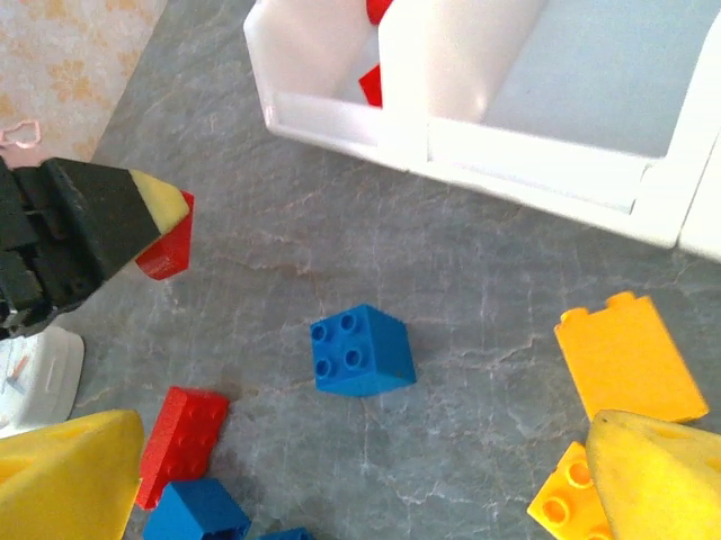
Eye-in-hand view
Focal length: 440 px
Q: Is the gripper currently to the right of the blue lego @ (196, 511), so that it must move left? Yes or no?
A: yes
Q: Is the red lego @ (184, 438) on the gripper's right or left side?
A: left
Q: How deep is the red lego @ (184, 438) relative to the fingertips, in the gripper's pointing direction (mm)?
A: 110
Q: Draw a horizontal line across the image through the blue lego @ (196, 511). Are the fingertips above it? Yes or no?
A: yes
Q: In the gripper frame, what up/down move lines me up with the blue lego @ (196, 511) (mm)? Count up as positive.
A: -135
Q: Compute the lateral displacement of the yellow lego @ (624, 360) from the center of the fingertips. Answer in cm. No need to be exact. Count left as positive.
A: -8
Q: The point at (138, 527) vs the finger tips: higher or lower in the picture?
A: lower
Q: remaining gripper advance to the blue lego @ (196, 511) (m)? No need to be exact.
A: 0.08
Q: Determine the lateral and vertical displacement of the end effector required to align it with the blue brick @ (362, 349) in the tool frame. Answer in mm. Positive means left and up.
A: (2, -40)
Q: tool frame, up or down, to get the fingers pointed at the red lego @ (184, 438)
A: down
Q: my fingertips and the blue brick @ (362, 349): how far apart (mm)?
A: 92
